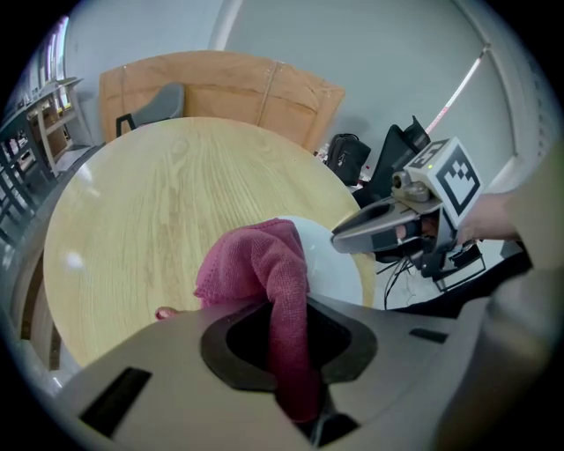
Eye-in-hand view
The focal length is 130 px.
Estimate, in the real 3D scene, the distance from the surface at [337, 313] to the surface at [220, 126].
roughly 45.2 centimeters

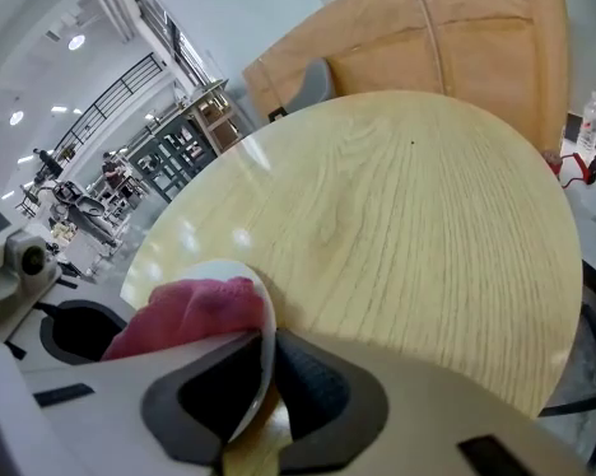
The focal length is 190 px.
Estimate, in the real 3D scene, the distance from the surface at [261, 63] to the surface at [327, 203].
roughly 165.9 centimeters

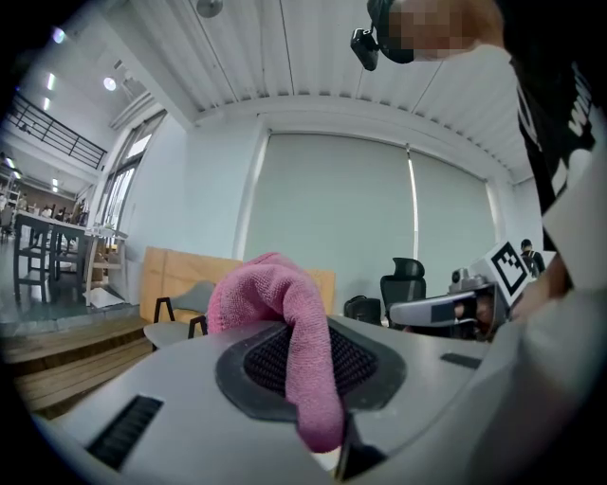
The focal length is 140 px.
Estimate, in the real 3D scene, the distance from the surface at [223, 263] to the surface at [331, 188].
roughly 125.1 centimeters

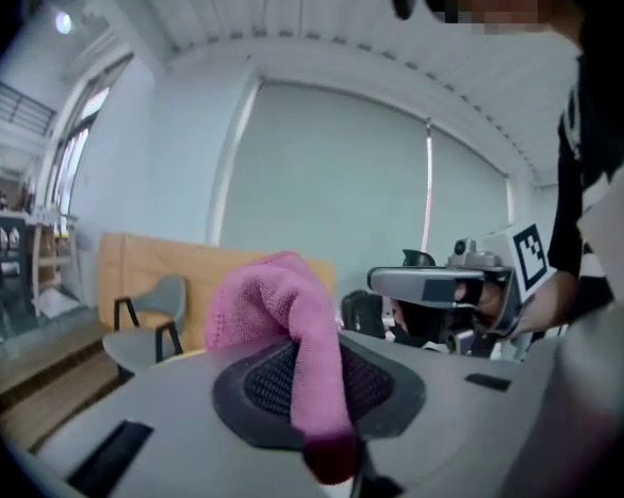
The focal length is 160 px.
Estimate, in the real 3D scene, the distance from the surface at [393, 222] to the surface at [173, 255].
roughly 172.5 centimeters

